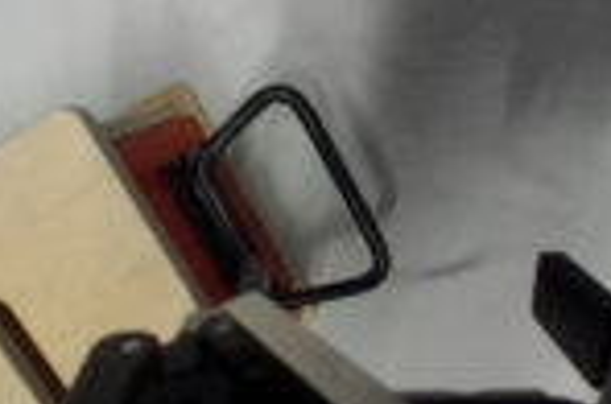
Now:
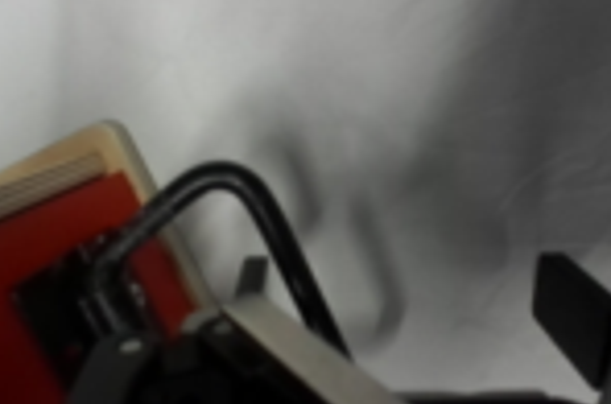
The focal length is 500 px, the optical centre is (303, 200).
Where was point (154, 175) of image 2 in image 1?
[212, 117]
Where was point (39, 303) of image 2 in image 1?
[171, 180]
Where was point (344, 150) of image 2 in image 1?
[347, 85]
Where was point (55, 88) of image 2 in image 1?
[138, 62]
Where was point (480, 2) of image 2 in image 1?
out of view
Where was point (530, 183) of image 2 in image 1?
[470, 94]
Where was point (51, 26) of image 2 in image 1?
[135, 18]
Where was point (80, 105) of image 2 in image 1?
[157, 72]
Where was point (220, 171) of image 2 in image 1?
[274, 90]
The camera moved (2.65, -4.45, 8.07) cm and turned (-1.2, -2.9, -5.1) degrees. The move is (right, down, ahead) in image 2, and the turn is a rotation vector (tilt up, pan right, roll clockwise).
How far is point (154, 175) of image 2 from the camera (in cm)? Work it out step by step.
Match in image 1: (212, 117)
Lens distortion: small
Without the rotation = (212, 117) rotated by (1.2, 2.9, 5.1) degrees = (246, 100)
Parallax in x = 246 − 154 = 92 px
Pixels from centre = 246 − 303 = -57 px
Depth = (focal length × move right − pixels from centre × move ahead) / parallax = (500 × 2.65 − (-57) × 8.07) / 92 = (1325 − (-459.99)) / 92 = 1784.99 / 92 = 19.4 cm
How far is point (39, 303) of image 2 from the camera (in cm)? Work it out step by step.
Match in image 1: (171, 180)
Lens distortion: small
Without the rotation = (171, 180) rotated by (1.2, 2.9, 5.1) degrees = (200, 159)
Parallax in x = 200 − 39 = 161 px
Pixels from centre = 200 − 303 = -103 px
Depth = (focal length × move right − pixels from centre × move ahead) / parallax = (500 × 2.65 − (-103) × 8.07) / 161 = (1325 − (-831.21)) / 161 = 2156.21 / 161 = 13.4 cm
